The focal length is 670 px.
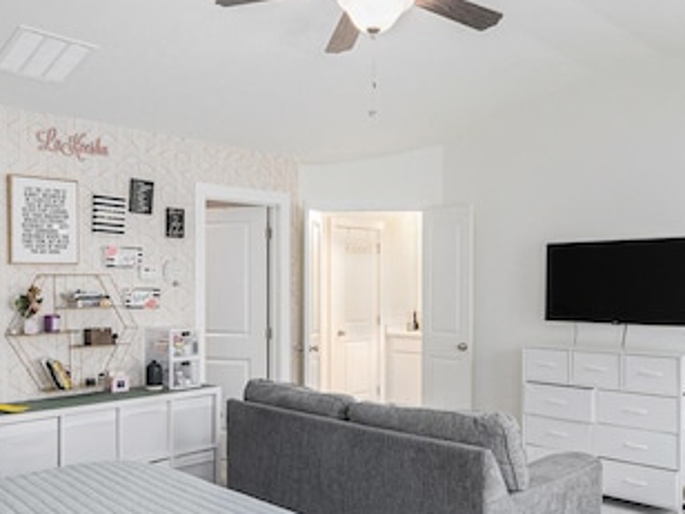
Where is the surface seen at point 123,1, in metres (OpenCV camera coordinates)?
(-1.06, -1.22, 3.20)

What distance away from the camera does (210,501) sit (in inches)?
85.5

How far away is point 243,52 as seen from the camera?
3926mm

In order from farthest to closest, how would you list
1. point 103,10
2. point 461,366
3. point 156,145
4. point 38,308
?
point 461,366 → point 156,145 → point 38,308 → point 103,10

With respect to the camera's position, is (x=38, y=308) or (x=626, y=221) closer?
(x=38, y=308)

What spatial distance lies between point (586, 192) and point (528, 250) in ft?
1.94

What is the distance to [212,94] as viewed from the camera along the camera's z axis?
4.34 meters

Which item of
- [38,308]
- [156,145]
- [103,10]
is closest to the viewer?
[103,10]

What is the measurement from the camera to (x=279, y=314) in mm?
5590

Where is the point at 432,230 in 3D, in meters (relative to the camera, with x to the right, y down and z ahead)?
(0.74, -0.22, 5.87)

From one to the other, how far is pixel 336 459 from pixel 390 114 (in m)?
2.86

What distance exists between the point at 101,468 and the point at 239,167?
3252mm

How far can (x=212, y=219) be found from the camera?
5.60m

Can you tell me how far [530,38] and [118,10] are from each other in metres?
2.44

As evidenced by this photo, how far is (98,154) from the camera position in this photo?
4.40 m

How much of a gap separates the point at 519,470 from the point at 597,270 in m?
2.55

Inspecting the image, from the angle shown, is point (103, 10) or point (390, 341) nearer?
point (103, 10)

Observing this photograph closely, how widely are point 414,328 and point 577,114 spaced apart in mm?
3026

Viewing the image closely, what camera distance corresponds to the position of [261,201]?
5550 millimetres

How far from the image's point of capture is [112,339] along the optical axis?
4.36 meters

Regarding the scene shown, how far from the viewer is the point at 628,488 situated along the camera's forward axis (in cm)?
442

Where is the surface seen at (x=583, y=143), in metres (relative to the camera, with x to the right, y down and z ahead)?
(1.74, -0.82, 5.21)

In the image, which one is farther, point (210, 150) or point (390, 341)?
point (390, 341)
